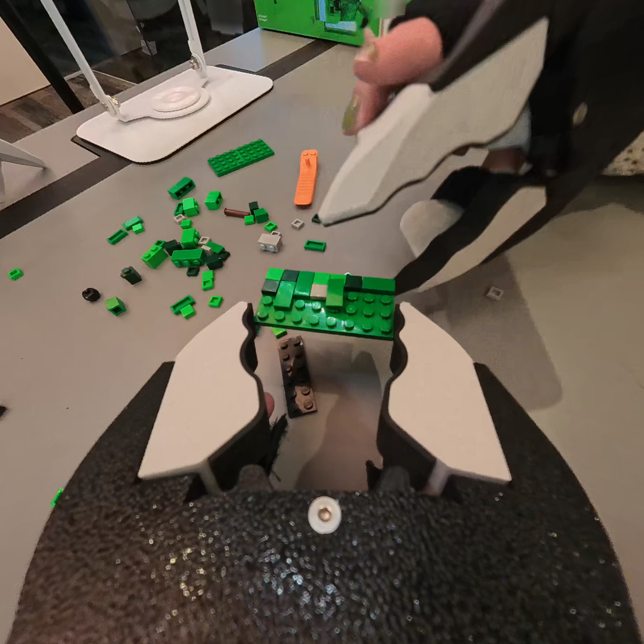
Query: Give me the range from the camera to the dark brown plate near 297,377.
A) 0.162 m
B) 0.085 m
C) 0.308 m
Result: A
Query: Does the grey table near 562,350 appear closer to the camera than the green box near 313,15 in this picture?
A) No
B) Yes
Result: B
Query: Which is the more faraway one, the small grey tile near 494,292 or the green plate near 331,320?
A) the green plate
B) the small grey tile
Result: B
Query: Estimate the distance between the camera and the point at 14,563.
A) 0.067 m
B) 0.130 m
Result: B
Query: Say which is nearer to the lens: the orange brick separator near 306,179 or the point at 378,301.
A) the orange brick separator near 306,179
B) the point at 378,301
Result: B
